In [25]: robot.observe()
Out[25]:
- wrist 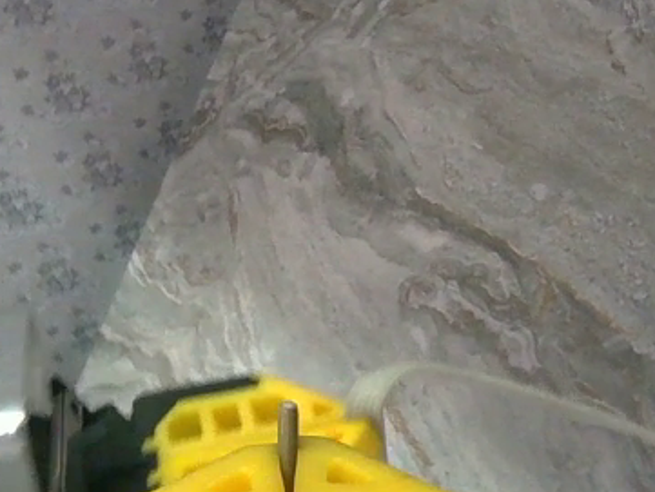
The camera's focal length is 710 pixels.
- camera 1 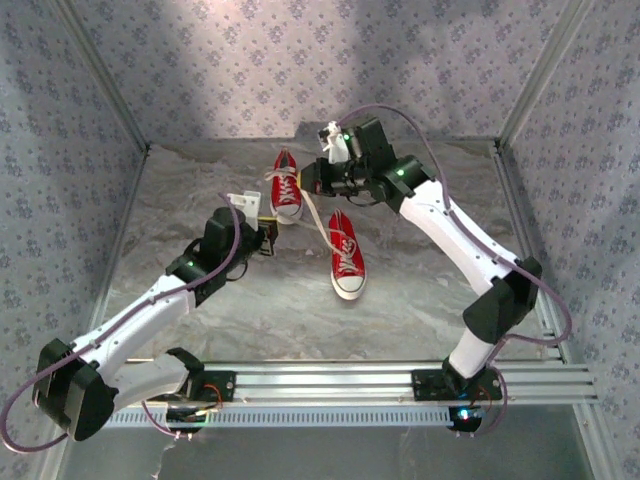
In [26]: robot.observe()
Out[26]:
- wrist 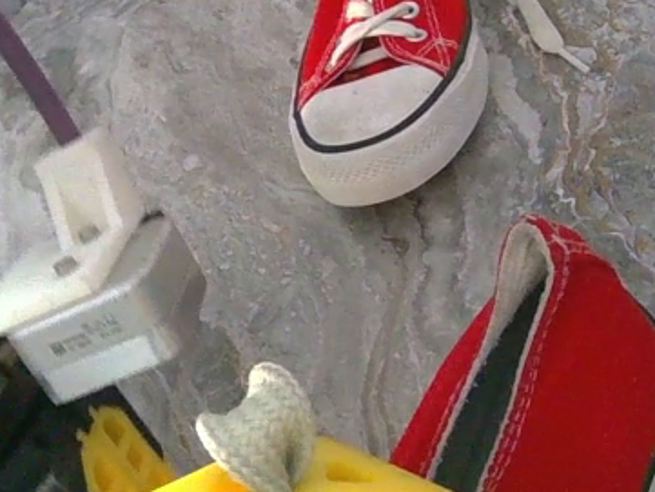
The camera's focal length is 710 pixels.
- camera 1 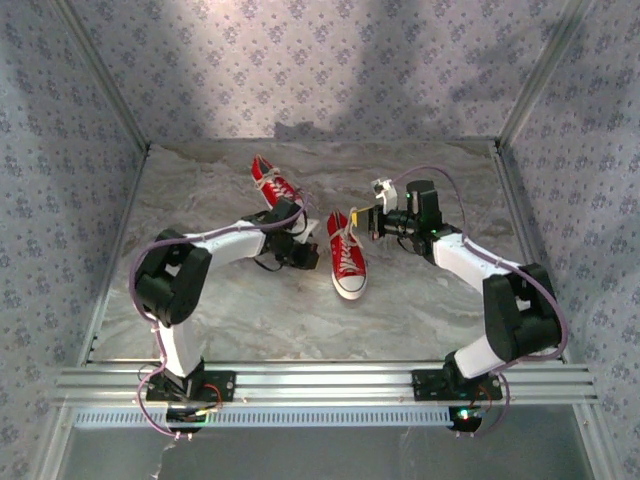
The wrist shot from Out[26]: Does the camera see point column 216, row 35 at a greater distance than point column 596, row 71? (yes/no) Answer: Yes.
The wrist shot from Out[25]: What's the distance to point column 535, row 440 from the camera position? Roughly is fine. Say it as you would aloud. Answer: Sixteen inches.
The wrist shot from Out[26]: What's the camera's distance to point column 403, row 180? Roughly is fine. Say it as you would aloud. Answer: Eleven inches.
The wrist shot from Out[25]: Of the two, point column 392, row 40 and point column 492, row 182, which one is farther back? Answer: Point column 392, row 40.
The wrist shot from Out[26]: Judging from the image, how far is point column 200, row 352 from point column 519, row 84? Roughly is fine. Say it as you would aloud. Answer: Seven inches.
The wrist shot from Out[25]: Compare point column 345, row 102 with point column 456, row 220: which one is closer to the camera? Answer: Point column 456, row 220.
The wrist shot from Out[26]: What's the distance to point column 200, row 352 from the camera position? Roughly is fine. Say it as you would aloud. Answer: Thirteen inches.
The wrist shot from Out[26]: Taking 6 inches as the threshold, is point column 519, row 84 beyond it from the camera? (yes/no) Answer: Yes.
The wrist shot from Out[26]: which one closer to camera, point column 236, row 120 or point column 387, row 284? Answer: Point column 387, row 284.
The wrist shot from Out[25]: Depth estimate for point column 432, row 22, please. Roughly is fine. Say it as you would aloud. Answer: Twenty inches.
